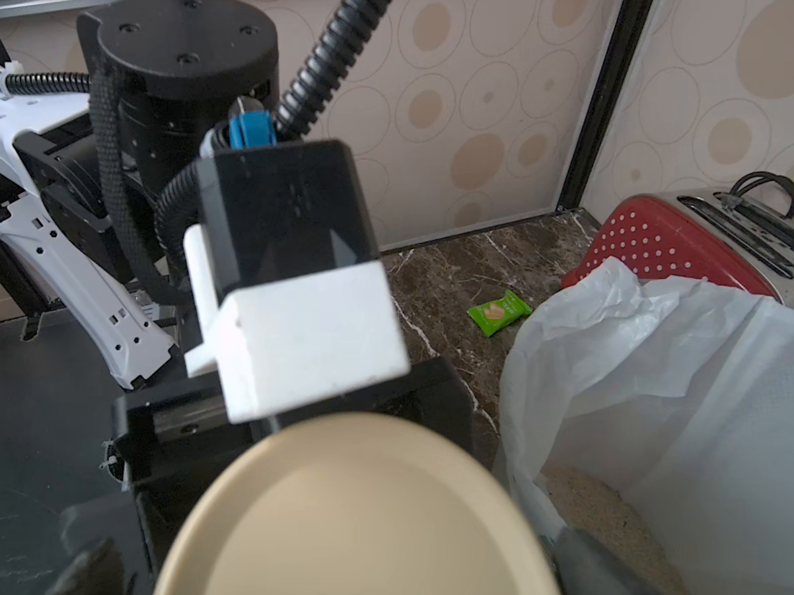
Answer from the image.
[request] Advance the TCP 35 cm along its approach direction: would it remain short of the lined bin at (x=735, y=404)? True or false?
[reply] False
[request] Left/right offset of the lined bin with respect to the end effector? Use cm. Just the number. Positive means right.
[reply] 31.5
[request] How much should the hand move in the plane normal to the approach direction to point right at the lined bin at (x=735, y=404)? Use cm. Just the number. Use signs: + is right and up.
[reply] [31.5, -13.7]
